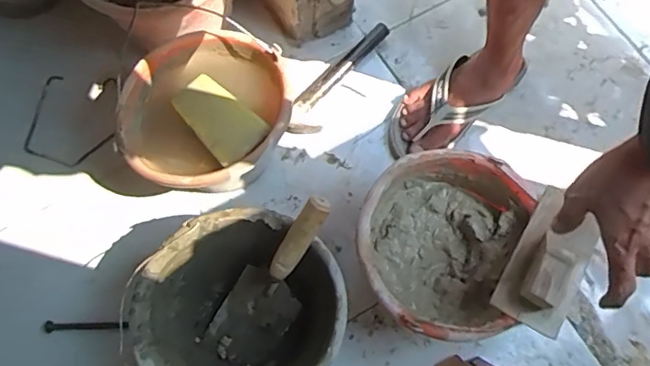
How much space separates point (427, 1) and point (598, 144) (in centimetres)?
39.3

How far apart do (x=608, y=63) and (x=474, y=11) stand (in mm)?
250

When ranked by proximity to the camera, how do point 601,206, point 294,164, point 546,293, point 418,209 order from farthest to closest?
point 294,164
point 418,209
point 546,293
point 601,206

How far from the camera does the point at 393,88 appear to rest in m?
0.936

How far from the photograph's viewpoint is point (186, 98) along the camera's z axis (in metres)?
0.775

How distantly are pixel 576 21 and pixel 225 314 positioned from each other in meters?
0.792

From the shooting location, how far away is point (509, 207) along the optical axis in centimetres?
75.0

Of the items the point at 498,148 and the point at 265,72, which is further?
the point at 498,148

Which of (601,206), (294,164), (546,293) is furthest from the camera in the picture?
(294,164)

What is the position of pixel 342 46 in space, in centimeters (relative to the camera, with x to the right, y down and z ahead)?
(3.1, -24.3, 96.3)

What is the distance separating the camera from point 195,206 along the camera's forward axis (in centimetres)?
86.6

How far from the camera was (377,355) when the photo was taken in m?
0.796

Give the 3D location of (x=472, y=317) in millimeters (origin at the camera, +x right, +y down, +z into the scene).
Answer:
(189, 171, 692)

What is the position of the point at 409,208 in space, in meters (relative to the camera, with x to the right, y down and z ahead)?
(0.118, 0.036, 0.761)

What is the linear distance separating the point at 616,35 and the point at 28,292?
43.94 inches

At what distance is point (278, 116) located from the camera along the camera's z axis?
2.482ft

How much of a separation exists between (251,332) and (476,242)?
0.339 metres

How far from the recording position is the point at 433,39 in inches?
38.51

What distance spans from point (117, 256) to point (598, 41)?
0.898m

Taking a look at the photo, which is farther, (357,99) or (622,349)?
(357,99)

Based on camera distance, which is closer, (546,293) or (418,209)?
(546,293)

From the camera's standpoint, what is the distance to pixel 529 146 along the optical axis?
36.61 inches

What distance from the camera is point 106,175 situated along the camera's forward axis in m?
0.907
